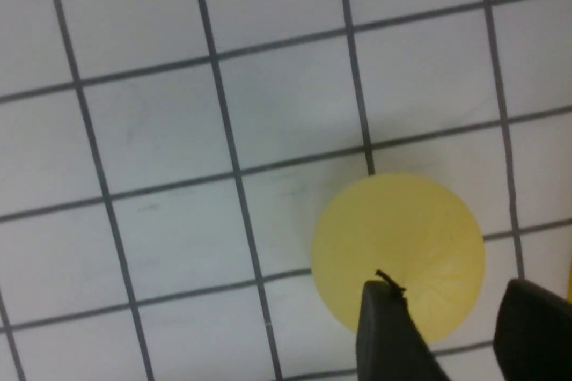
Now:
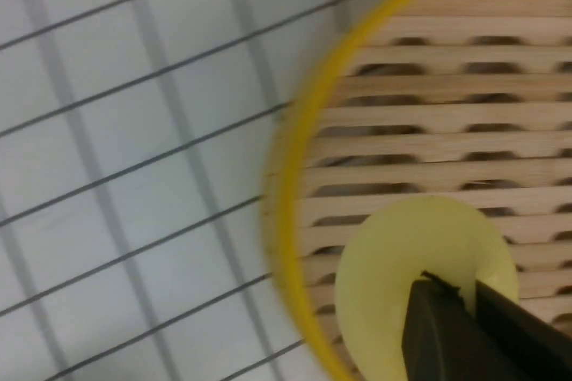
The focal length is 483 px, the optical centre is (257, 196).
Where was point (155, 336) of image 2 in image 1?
hidden
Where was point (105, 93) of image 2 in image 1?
[392, 19]
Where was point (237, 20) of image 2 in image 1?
out of view
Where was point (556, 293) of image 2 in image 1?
out of view
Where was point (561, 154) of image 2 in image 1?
out of view
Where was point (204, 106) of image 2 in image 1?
[524, 67]
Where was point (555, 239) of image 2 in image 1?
out of view
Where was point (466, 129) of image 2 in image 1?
out of view
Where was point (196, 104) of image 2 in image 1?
[515, 62]
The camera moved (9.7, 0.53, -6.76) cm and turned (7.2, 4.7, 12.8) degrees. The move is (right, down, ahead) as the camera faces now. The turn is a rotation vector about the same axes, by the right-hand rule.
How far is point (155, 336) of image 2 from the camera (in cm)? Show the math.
Match in image 1: hidden, so can't triangulate
Depth by eye ~ 24.9 cm
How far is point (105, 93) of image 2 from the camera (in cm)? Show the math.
Match in image 1: (392, 19)
Lens distortion: small
Without the rotation = (392, 19) rotated by (-7.2, -4.7, -12.8) degrees = (313, 67)
Disparity in x = 313 - 105 = 208 px
Pixels from centre = 313 - 257 = 56 px
Depth = (focal length * move right - pixels from centre * move ahead) / disparity = (483 * 9.7 - 56 * (-6.76)) / 208 = (4685.1 - (-378.56)) / 208 = 5063.66 / 208 = 24.3 cm
